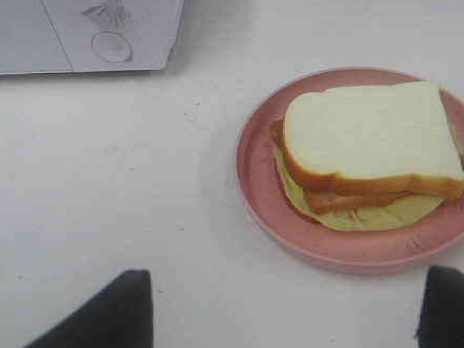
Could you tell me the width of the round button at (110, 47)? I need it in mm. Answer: Looks like 36 mm.
